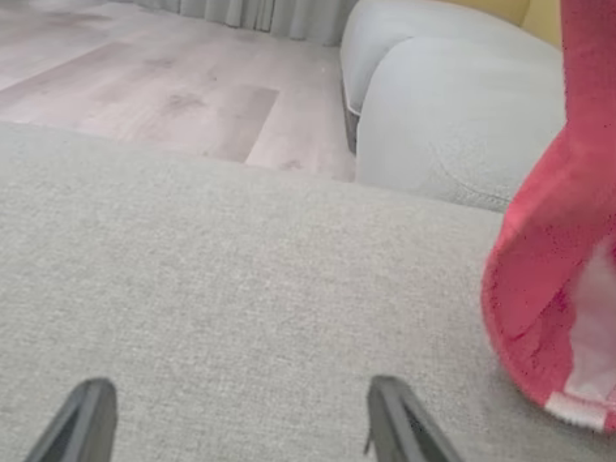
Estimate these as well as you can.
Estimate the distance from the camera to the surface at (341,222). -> 37.5cm
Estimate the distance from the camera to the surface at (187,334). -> 24.0cm
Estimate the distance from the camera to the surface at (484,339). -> 27.7cm
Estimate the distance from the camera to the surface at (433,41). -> 151.1cm
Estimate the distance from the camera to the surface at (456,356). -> 26.2cm
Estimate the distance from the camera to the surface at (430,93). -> 103.4cm
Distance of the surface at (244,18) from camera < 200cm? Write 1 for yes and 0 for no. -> 0
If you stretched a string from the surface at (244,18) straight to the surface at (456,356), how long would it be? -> 367.4cm
